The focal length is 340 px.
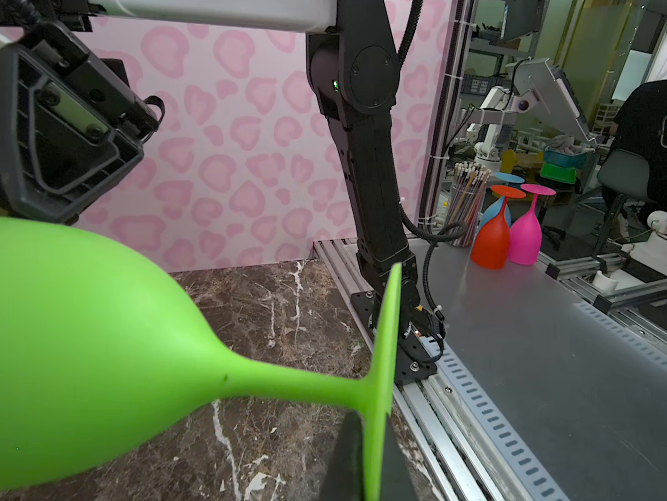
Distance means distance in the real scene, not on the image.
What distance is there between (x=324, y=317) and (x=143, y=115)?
42.4 centimetres

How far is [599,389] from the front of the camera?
18.90 inches

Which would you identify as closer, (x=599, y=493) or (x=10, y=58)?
(x=10, y=58)

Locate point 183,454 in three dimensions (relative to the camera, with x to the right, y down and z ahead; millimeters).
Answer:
(-156, 200, 381)

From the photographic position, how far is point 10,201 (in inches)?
5.45

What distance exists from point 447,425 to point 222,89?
2.050ft

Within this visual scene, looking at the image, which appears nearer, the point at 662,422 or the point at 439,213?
the point at 662,422

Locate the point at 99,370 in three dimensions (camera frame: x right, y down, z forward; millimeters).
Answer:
(-62, 30, 98)

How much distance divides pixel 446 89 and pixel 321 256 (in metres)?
0.45

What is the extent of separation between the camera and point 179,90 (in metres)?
0.60

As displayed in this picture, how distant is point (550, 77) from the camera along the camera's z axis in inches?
25.38

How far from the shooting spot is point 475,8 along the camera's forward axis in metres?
0.65

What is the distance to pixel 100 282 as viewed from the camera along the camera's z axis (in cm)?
10.5

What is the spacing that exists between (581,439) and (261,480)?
396 mm

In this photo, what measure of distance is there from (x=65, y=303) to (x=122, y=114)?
0.14 metres

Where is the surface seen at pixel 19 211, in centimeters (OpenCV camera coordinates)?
(-11.7, -1.4, 13.9)

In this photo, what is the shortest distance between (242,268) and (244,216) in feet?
0.38

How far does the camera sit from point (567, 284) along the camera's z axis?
0.73 m

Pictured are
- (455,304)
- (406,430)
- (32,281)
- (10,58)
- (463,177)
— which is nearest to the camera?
(32,281)

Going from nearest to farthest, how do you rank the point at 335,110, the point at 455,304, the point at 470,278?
the point at 335,110 < the point at 455,304 < the point at 470,278

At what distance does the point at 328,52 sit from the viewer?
31.0 cm

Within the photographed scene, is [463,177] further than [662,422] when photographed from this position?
Yes

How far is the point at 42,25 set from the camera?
0.18 meters
